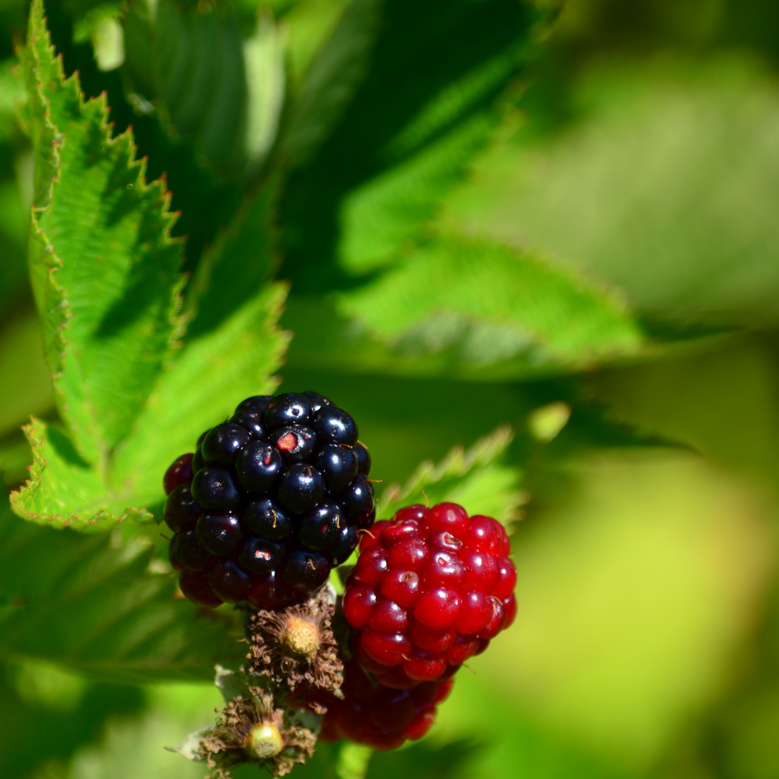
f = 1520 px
Quick one: depth of the green leaf at (24, 572)?
0.142 m

Any idea how far the ripe black blackberry at (269, 502) is from the dark green leaf at (129, 315)?
0.024 m

Kindly provide the distance between the surface at (274, 709) and the green leaf at (24, 572).
0.029 m

depth of the dark green leaf at (129, 315)
0.140 m

How far does the camera sit from the surface at (266, 650)?
0.128 m

When you look at this photo, can you tell me which of the two, the surface at (515, 293) or the ripe black blackberry at (269, 502), is positioned farther away from the camera that took it?
the surface at (515, 293)

